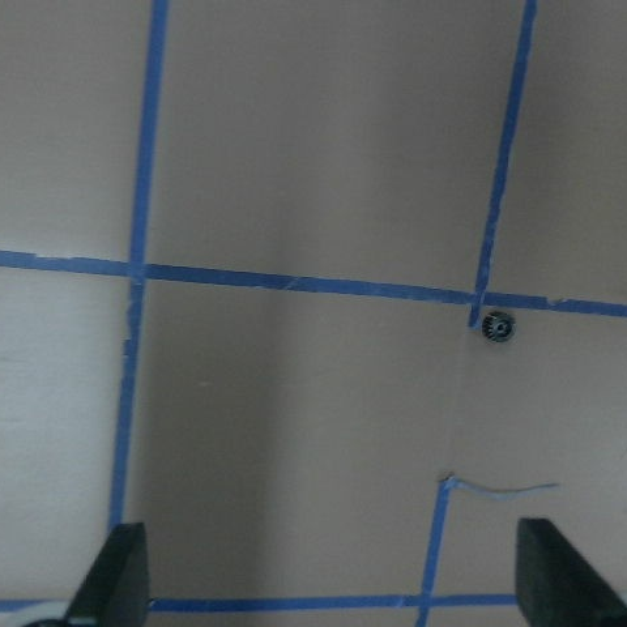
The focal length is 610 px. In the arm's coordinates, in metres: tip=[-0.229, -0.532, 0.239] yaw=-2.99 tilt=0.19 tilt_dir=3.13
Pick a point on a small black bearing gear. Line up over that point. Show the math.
Small black bearing gear: at (499, 325)
Where the gripper would land: (231, 348)
Offset right in the picture ≈ 0.196 m
Offset up in the picture ≈ 0.005 m
Picture right, in the arm's axes = (cos(yaw), sin(yaw)) = (cos(-2.99), sin(-2.99)) = (-0.989, -0.151)
Picture up, in the arm's axes = (-sin(yaw), cos(yaw)) = (0.151, -0.989)
Move = offset right × picture right + offset up × picture up = 0.196 × (-0.989, -0.151) + 0.005 × (0.151, -0.989) = (-0.193, -0.035) m
Target = tip + move = (-0.229, -0.532) + (-0.193, -0.035) = (-0.422, -0.567) m
Distance to move = √((-0.193)² + (-0.035)²) = 0.196 m
Already lined up (within 0.02 m)? 0.196 ≥ 0.02, so no
